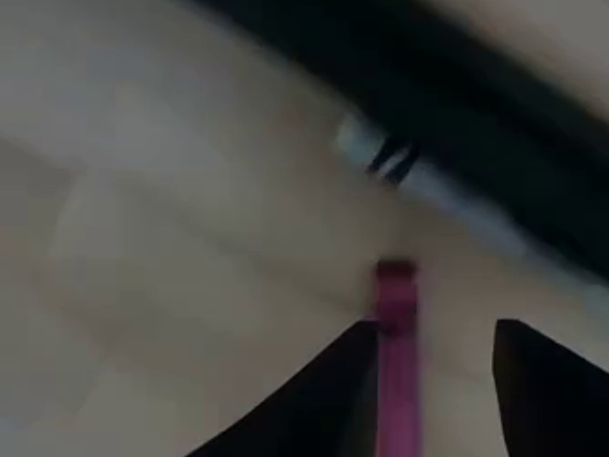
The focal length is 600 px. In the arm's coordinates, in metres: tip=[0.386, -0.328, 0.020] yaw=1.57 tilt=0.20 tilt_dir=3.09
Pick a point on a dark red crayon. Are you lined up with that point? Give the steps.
Dark red crayon: pixel (397, 388)
Where the gripper would land: (436, 313)
Offset right in the image ≈ -0.009 m
Offset up in the image ≈ -0.016 m
Image right, in the arm's axes = (cos(yaw), sin(yaw)) = (cos(1.57), sin(1.57)) = (0.001, 1.000)
Image up, in the arm's axes = (-sin(yaw), cos(yaw)) = (-1.000, 0.001)
Move = offset right × image right + offset up × image up = -0.009 × (0.001, 1.000) + (-0.016) × (-1.000, 0.001) = (0.016, -0.009) m
Goal = tip + move = (0.386, -0.328) + (0.016, -0.009) = (0.402, -0.337) m
Length of the move = √(0.016² + (-0.009)²) = 0.018 m
Lined up (within 0.02 m)? 0.018 < 0.02, so yes
